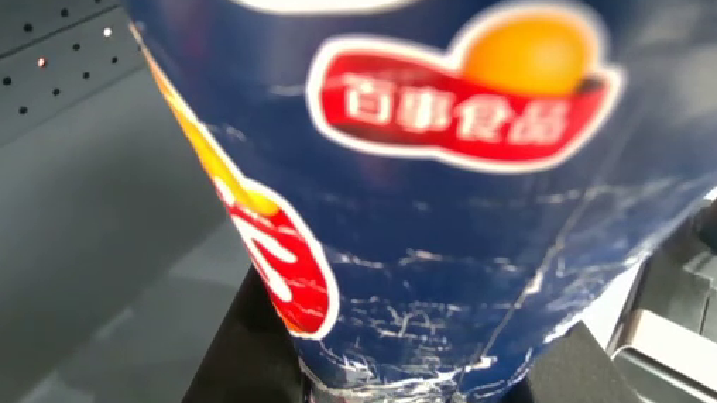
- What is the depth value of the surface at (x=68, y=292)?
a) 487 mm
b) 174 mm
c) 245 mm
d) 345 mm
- c
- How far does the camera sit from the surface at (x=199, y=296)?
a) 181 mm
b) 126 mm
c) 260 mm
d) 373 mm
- c
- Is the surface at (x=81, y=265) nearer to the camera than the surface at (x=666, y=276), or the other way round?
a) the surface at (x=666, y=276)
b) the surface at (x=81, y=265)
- b
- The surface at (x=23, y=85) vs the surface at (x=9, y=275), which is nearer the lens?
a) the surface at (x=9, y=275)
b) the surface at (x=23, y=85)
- a
